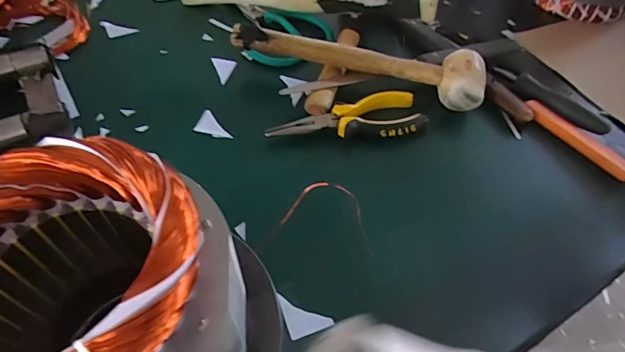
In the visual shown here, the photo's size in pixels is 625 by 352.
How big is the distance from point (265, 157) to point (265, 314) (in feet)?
0.545

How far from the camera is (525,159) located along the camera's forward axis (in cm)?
41.7

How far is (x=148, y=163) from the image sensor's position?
204mm

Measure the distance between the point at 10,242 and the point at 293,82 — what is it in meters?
0.322

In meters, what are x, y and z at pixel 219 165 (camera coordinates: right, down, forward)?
(-0.091, -0.010, 0.417)

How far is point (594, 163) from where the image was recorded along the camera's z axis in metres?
0.400

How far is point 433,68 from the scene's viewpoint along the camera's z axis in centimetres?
44.5

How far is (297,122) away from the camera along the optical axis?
16.48 inches

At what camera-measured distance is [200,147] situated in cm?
42.0

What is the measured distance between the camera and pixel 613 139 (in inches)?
17.22

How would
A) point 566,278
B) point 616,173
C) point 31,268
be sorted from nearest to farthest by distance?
point 31,268
point 566,278
point 616,173

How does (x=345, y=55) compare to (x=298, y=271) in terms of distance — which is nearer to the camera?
(x=298, y=271)

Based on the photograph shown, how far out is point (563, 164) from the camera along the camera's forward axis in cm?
40.2

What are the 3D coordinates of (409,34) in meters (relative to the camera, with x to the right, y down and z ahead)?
(0.122, -0.179, 0.542)

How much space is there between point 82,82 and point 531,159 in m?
0.481

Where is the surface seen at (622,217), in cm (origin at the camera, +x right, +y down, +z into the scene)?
(26.6, 3.6, 36.7)

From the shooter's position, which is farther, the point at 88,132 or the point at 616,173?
the point at 88,132

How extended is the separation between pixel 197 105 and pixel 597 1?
552mm

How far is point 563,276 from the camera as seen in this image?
35.1 centimetres

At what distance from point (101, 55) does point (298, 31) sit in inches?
9.47

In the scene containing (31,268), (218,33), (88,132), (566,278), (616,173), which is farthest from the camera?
(218,33)

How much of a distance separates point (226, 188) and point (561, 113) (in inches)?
13.77

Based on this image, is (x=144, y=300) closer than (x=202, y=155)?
Yes
